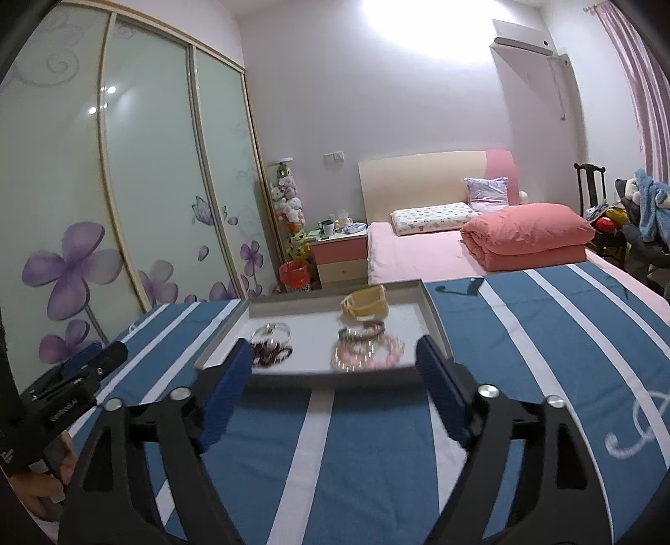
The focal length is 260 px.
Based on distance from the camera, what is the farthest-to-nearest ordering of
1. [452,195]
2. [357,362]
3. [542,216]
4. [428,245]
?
1. [452,195]
2. [428,245]
3. [542,216]
4. [357,362]

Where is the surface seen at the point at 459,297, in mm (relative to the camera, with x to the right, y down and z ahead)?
(214, 44, 407)

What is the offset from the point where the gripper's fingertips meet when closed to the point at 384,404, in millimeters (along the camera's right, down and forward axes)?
(52, 103, 115)

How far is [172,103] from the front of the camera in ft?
3.54

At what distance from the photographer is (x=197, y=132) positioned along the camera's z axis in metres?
1.34

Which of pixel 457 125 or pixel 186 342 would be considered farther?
pixel 457 125

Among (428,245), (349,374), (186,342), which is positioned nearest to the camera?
(349,374)

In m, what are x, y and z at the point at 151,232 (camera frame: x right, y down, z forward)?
(-0.884, -0.192, 1.013)

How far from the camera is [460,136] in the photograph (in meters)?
1.89

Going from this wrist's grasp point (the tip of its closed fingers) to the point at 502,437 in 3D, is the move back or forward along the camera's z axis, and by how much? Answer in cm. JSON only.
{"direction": "back", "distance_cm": 8.2}

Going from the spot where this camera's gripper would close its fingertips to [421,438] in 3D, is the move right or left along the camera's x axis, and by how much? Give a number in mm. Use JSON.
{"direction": "right", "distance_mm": 80}

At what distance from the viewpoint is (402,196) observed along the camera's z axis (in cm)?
211.7

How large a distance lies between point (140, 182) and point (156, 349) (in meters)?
0.96

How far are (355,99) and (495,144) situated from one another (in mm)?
1357

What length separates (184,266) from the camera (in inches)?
49.15

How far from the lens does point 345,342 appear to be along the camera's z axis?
338mm

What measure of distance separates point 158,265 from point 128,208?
320 millimetres

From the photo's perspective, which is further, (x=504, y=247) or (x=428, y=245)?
(x=428, y=245)

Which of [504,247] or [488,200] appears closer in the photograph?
[504,247]

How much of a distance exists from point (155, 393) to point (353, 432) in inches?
11.92

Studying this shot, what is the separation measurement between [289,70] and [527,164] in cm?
245.9

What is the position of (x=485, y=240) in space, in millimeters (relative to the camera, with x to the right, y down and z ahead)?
(743, -158, 1108)

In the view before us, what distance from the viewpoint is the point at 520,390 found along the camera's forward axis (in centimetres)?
20.2

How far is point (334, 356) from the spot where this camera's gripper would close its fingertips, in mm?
208

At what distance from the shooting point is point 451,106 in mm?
1804

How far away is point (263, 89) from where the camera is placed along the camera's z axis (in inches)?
77.18

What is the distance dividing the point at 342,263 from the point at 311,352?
1.79 meters
